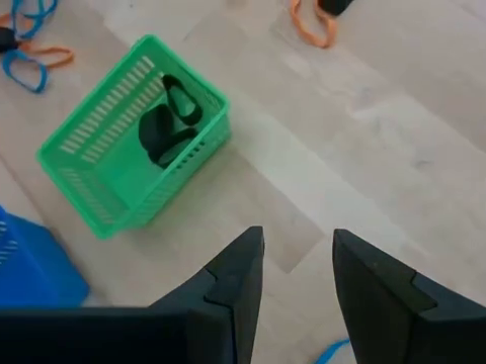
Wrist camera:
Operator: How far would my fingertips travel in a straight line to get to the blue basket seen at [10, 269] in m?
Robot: 0.360m.
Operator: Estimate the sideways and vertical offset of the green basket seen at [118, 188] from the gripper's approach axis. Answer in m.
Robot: 0.162m to the left, 0.063m down.
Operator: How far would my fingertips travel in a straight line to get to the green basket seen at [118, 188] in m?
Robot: 0.271m.
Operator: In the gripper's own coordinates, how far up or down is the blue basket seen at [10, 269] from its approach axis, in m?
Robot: 0.142m down.
